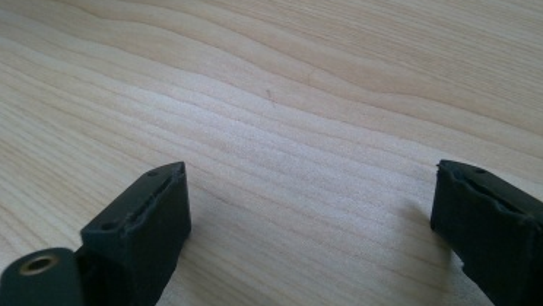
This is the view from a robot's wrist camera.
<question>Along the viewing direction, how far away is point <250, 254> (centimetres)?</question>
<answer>About 9.7 centimetres.</answer>
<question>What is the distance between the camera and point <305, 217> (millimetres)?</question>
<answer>About 102 millimetres from the camera.</answer>
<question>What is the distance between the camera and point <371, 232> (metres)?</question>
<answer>Around 0.099 metres.</answer>
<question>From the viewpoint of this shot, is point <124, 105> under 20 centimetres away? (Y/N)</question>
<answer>Y</answer>
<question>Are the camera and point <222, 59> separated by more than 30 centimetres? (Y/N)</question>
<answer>N</answer>
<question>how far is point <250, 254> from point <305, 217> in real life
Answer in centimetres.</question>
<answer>Close to 2.1 centimetres.</answer>
